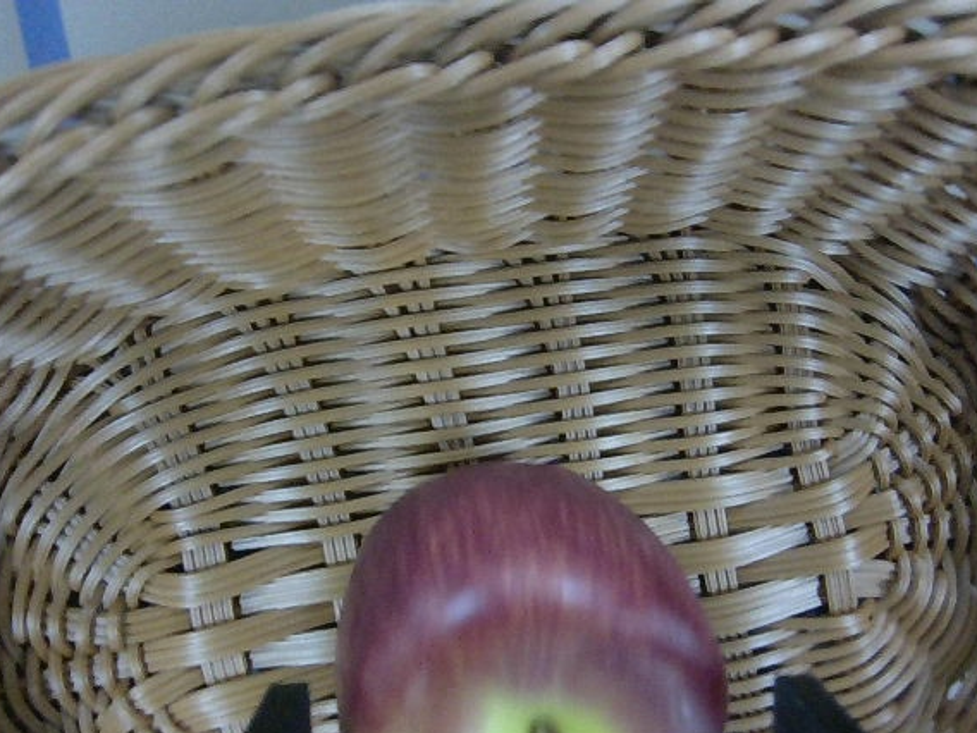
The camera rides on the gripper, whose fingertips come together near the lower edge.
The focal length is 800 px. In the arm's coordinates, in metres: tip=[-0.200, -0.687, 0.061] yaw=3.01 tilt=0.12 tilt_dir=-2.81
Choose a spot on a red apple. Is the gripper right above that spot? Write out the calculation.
Red apple: pixel (530, 663)
Going straight down, the gripper lands at: (537, 701)
Offset right in the picture ~ -0.005 m
Offset up in the picture ~ 0.017 m
Picture right, in the arm's axes = (cos(yaw), sin(yaw)) = (cos(3.01), sin(3.01)) = (-0.991, 0.131)
Picture up, in the arm's axes = (-sin(yaw), cos(yaw)) = (-0.131, -0.991)
Move = offset right * picture right + offset up * picture up = -0.005 * (-0.991, 0.131) + 0.017 * (-0.131, -0.991) = (0.003, -0.018) m
Goal = tip + move = (-0.200, -0.687) + (0.003, -0.018) = (-0.197, -0.705) m
Distance to move = sqrt(0.003**2 + (-0.018)**2) = 0.018 m
Lined up (within 0.02 m)? 0.018 < 0.02, so yes
